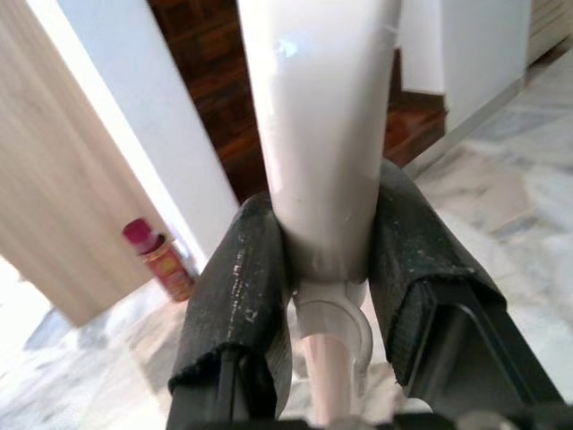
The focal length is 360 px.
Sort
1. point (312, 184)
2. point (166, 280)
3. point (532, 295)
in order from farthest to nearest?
1. point (166, 280)
2. point (532, 295)
3. point (312, 184)

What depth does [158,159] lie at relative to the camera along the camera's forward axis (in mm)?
828

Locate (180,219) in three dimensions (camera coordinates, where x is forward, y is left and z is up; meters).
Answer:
(0.928, 0.271, -0.024)

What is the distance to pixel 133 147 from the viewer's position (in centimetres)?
85.2

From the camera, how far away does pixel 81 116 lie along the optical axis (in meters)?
1.088

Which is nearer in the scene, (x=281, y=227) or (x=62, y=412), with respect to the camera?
(x=281, y=227)

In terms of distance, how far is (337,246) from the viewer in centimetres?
7.0

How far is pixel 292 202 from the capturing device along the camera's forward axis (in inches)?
2.65

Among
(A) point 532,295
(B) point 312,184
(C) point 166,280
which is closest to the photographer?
(B) point 312,184

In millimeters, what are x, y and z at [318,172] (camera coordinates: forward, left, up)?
(62, -5, 6)

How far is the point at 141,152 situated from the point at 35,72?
1.518 feet

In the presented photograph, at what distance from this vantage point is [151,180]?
0.938 metres

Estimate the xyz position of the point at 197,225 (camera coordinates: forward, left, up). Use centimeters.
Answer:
(92.8, 22.8, -3.8)

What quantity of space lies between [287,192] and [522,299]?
1.036m

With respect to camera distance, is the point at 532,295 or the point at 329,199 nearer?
the point at 329,199

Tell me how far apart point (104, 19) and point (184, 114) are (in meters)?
0.231

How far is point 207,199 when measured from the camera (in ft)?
3.009

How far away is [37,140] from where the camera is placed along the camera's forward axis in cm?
104.3

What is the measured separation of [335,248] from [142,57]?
2.703 feet

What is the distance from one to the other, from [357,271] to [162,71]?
82.5 centimetres

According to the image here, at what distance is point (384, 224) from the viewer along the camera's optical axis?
0.221 feet

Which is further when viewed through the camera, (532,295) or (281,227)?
(532,295)

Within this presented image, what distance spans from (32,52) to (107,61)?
415 mm
